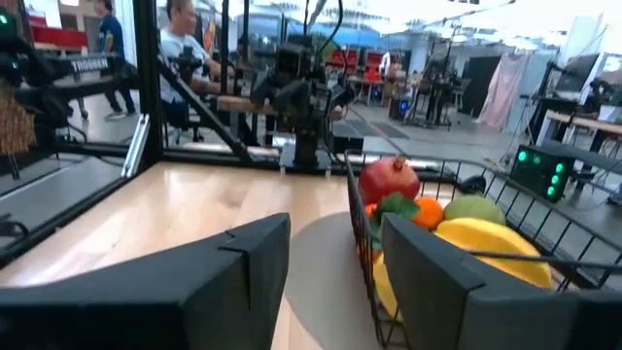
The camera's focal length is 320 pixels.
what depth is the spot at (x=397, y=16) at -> Approx. 454.6 cm.
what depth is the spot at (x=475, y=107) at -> Approx. 469.2 cm.
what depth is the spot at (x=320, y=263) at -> Approx. 41.6 cm.
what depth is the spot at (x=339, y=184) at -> Approx. 70.8 cm.
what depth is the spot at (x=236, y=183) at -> Approx. 65.7 cm.
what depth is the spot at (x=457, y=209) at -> Approx. 39.4 cm.
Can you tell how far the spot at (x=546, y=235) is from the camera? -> Approx. 56.3 cm.
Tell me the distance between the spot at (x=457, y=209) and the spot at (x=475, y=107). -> Approx. 498.4 cm.
